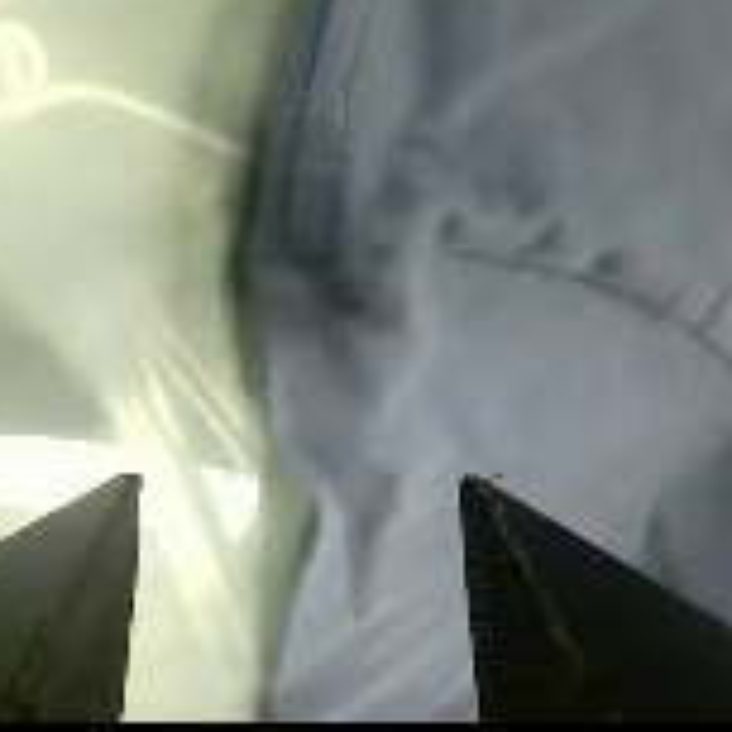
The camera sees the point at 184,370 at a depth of 0.178 m.
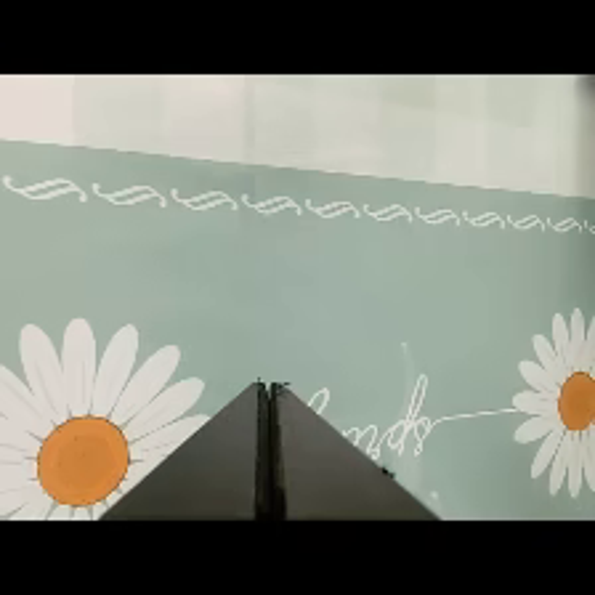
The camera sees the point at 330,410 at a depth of 0.325 m.
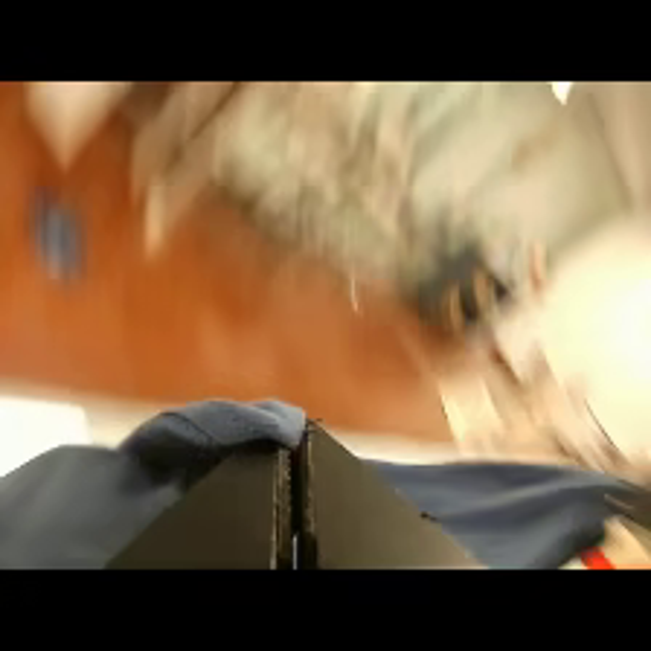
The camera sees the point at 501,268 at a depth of 1.763 m.
